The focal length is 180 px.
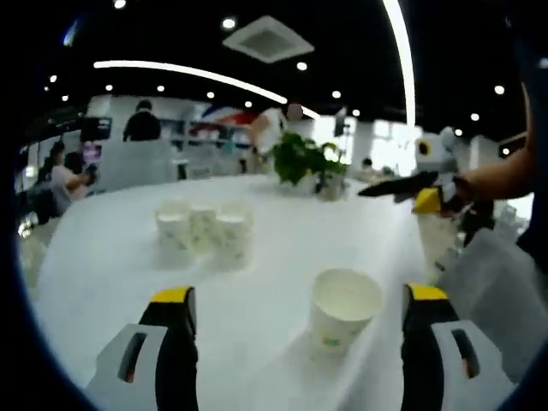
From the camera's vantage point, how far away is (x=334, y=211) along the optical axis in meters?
0.687

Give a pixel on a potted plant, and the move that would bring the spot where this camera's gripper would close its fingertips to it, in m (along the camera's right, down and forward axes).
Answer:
[304,161], offset (0.054, -0.265, 0.656)

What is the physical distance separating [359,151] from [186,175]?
16.017 feet

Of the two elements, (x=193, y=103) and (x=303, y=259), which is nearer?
(x=303, y=259)

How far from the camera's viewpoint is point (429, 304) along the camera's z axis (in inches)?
2.46

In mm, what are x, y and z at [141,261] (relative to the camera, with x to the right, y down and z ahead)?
(-275, 93, 238)

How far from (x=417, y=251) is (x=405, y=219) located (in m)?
0.339

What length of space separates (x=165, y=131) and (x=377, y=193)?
17.321 ft

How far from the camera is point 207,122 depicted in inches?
180.78

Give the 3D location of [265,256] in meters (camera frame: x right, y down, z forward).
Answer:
(-0.051, 0.088, 0.340)

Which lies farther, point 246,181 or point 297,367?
point 246,181

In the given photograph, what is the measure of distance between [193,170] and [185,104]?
123.19 inches

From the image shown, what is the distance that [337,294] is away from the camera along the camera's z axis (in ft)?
0.475

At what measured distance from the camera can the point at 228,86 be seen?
4.501 meters

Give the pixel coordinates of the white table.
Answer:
[103, 257]

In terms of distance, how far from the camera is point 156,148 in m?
0.806

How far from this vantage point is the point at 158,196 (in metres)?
0.615

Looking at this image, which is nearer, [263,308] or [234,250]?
[263,308]

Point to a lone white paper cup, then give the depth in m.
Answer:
[343, 309], 0.129 m

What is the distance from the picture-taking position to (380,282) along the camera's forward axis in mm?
281
